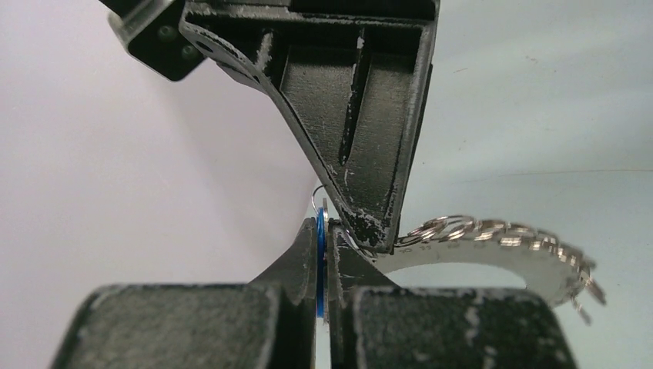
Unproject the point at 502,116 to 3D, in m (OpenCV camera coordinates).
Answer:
(0.241, -0.095, 0.458)

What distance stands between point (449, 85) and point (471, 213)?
236 millimetres

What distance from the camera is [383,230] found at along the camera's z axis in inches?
4.61

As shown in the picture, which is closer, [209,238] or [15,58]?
[15,58]

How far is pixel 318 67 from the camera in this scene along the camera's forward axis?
12.9cm

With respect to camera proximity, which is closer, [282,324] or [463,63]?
[282,324]

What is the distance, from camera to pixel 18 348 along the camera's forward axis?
0.481m

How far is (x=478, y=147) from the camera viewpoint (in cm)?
46.9

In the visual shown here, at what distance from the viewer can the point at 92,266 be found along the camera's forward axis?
0.529m

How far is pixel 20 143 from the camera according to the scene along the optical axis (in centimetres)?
47.7

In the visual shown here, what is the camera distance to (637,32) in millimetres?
368

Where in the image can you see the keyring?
(493, 257)

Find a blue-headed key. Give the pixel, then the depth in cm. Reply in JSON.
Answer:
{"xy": [319, 254], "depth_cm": 10.3}

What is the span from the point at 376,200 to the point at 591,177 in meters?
0.350

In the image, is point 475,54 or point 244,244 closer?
point 475,54

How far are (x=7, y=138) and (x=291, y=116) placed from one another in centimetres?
56.1

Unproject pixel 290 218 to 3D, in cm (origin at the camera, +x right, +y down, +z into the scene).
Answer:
(-8.5, 7.5, 73.5)

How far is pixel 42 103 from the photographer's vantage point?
491mm

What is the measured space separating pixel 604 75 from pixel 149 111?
65.9cm
